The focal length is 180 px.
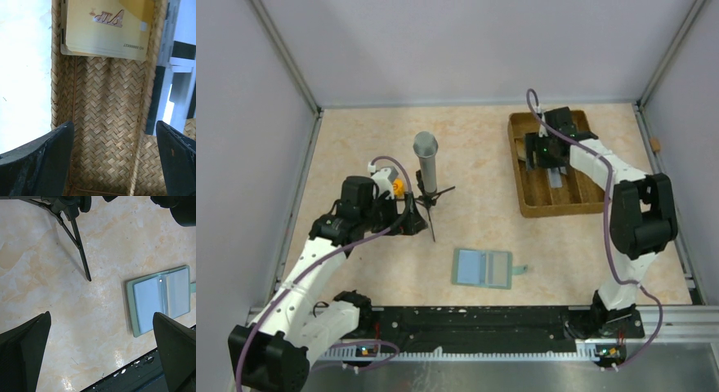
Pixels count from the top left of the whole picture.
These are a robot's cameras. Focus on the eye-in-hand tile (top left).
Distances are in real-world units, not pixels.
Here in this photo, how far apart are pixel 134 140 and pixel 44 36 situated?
0.17 meters

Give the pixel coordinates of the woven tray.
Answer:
[55,82]

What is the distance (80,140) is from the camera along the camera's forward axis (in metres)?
0.24

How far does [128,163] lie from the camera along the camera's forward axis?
0.759 feet

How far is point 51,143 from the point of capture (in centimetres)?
10.0

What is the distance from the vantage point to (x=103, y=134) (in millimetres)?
228

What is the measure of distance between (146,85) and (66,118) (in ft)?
0.34

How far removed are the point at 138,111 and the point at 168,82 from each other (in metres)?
0.07

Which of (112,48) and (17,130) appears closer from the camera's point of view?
(112,48)

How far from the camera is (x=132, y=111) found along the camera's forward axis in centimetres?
21.2

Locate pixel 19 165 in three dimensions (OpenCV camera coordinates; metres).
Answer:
(-0.029, 0.025, 0.069)

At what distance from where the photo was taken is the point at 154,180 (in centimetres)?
23.0

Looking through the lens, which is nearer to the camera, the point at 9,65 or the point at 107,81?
the point at 107,81

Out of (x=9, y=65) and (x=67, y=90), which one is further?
(x=9, y=65)

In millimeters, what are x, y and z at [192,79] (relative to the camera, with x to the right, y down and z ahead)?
(89, -17, 156)

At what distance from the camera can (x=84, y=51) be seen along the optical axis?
160mm

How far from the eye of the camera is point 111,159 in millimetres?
234

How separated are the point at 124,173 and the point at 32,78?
172 millimetres
